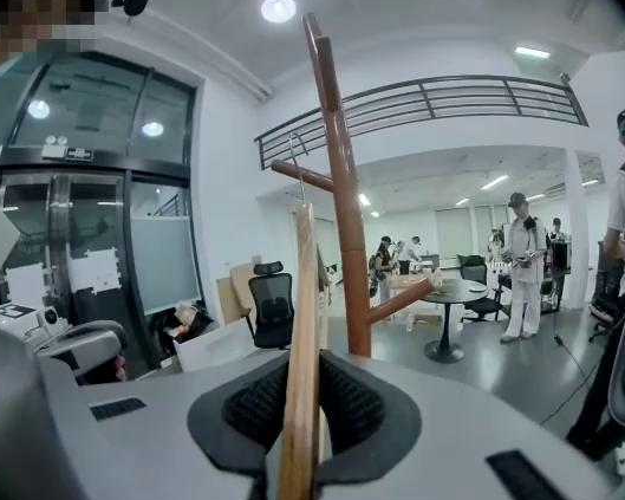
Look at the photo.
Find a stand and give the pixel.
(342, 194)
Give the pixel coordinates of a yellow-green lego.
I can't answer that: there isn't a yellow-green lego in the photo.
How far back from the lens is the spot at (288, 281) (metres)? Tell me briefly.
Along the camera's viewing axis, the spot at (288, 281) is 2.27 m out.
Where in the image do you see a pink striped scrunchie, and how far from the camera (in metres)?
The camera can't see the pink striped scrunchie from here.
